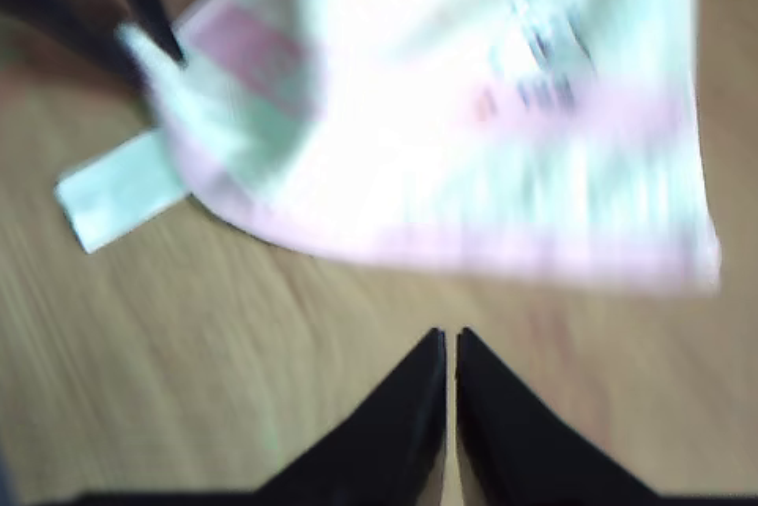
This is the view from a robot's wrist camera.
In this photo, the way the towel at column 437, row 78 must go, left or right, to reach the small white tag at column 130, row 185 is left.
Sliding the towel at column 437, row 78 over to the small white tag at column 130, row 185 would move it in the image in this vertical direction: down.
